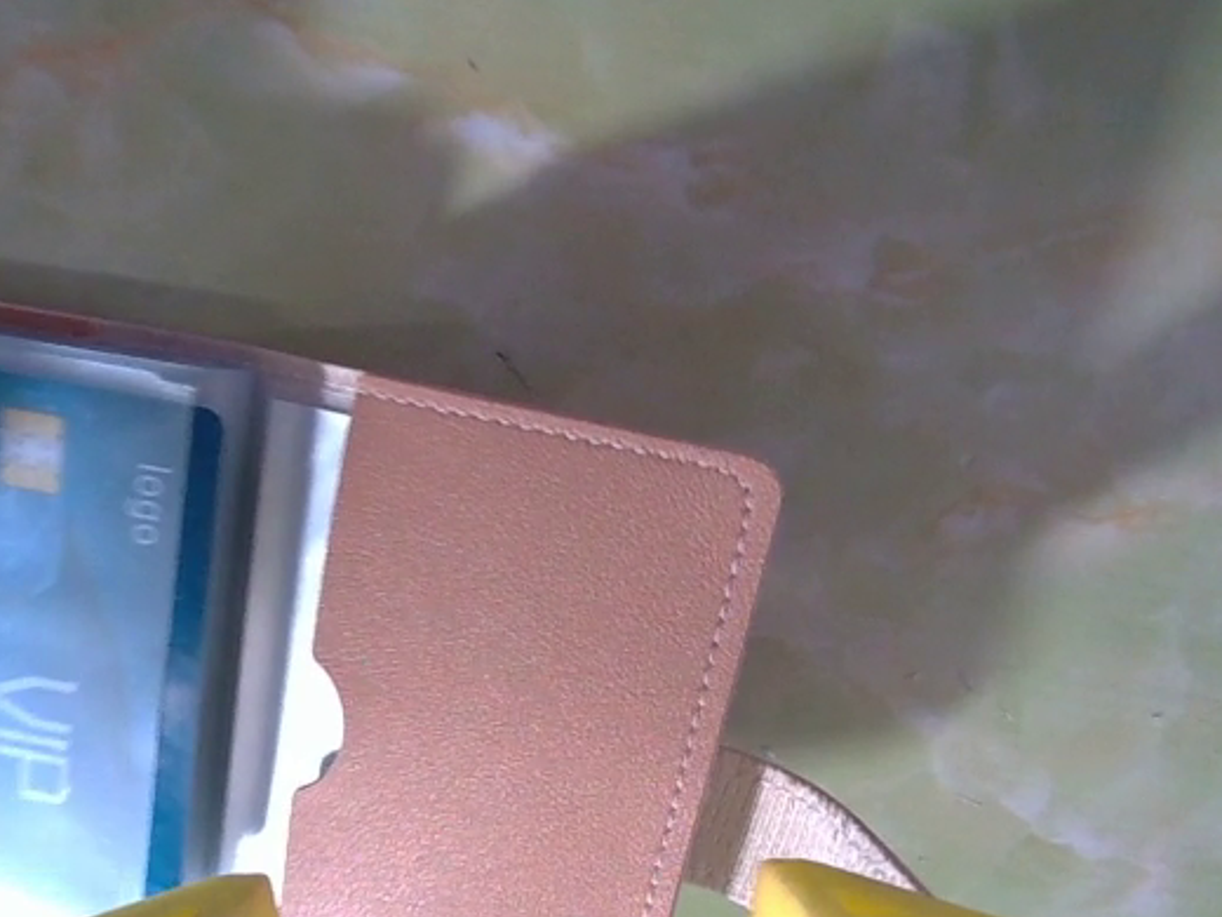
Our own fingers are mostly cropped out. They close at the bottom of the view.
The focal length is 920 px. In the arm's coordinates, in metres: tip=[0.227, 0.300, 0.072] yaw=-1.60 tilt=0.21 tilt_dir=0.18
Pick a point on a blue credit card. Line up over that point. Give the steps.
Blue credit card: at (1, 673)
Spot straight below the gripper: (527, 742)
Offset right in the picture ~ -0.078 m
Offset up in the picture ~ 0.011 m
Picture right, in the arm's axes = (cos(yaw), sin(yaw)) = (cos(-1.60), sin(-1.60)) = (-0.029, -1.000)
Picture up, in the arm's axes = (-sin(yaw), cos(yaw)) = (1.000, -0.029)
Move = offset right * picture right + offset up * picture up = -0.078 * (-0.029, -1.000) + 0.011 * (1.000, -0.029) = (0.013, 0.078) m
New position = tip + move = (0.227, 0.300) + (0.013, 0.078) = (0.240, 0.378) m
Length of the move = sqrt(0.013**2 + 0.078**2) = 0.079 m
Lined up already (within 0.02 m)? 0.079 >= 0.02, so no
